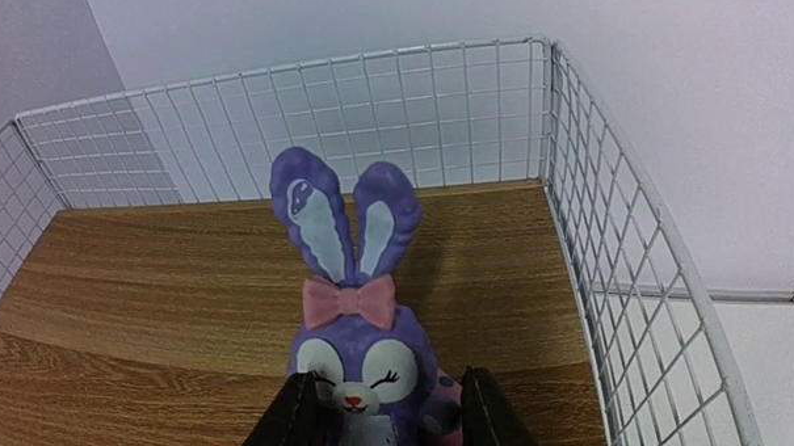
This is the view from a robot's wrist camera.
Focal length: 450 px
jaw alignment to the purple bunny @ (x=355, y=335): 0.7 centimeters left, then 1.0 centimeters up
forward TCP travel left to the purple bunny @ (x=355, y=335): 1.0 centimeters
